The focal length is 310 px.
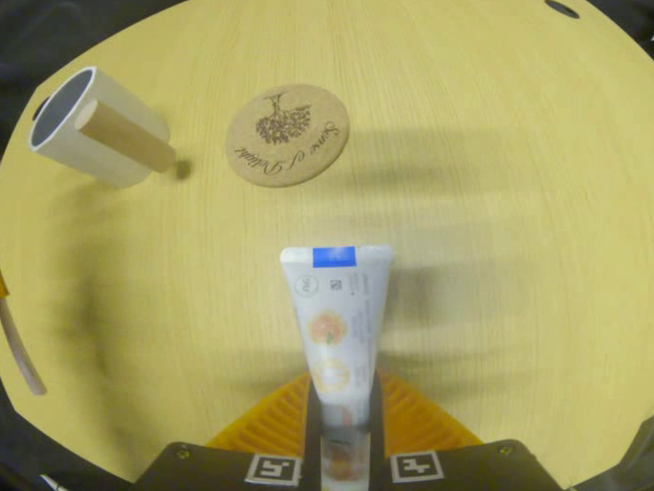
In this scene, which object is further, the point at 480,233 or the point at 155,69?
the point at 155,69

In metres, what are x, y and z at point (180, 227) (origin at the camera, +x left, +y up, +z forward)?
(0.109, 0.017, 0.217)

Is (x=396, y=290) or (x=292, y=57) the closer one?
(x=396, y=290)

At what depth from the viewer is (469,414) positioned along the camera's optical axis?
163mm

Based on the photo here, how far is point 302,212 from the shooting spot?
0.205 meters

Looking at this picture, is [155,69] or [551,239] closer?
[551,239]

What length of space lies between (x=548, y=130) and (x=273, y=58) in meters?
0.241

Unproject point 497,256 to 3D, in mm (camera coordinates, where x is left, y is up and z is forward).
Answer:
(-109, -6, 180)

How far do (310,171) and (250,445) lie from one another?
0.183 meters

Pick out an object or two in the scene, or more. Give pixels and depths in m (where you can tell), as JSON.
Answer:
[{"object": "toothbrush", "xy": [16, 345]}, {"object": "cup", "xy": [89, 128], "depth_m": 0.121}, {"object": "coaster", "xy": [287, 134], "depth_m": 0.218}, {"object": "white toothpaste tube", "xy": [337, 324], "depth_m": 0.104}]

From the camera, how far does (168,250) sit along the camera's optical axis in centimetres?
21.5

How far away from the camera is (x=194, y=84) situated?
0.812 feet

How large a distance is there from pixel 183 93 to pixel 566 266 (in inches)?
14.14

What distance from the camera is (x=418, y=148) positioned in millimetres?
202

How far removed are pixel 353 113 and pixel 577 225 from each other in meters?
0.187

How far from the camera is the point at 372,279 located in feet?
0.340

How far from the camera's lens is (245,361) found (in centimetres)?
19.2

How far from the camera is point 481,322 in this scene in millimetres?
174
